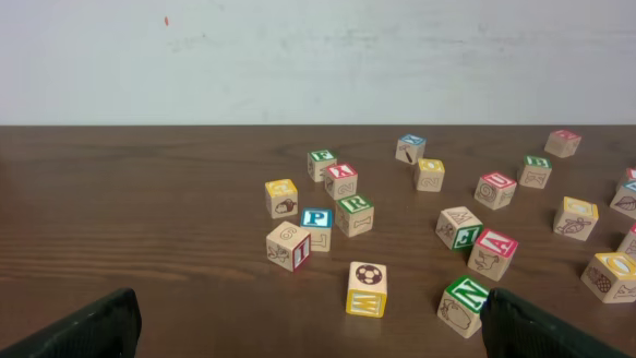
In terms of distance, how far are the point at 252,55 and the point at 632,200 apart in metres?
0.53

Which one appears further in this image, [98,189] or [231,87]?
[231,87]

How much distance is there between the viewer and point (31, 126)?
600 millimetres

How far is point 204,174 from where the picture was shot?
1.550 ft

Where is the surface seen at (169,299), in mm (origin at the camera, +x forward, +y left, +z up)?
(296, 126, -103)

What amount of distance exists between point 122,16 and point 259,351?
51.7 centimetres

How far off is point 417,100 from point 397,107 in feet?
0.11

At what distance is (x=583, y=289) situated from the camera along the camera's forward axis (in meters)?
0.32

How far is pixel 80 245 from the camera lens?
13.73 inches

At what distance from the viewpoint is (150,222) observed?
15.07 inches

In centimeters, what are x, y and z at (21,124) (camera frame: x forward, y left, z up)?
(60.1, 52.0, 9.5)

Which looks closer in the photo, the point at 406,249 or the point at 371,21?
the point at 406,249

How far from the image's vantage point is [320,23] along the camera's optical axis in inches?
21.17

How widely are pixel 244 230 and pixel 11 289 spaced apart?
20.9 centimetres

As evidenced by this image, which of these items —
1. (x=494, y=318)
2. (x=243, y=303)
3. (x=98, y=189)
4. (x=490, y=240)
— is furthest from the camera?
(x=98, y=189)

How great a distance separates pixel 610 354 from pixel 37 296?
377mm

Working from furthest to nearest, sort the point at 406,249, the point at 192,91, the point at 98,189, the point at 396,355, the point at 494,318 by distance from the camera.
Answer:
the point at 192,91 → the point at 98,189 → the point at 406,249 → the point at 396,355 → the point at 494,318

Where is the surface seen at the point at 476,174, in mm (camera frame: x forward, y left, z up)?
(488, -216, 7)

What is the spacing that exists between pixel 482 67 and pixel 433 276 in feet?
1.34

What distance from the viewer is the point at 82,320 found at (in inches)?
2.94

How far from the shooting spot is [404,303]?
299 mm

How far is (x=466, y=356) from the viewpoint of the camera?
260 millimetres

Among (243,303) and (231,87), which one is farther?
(231,87)
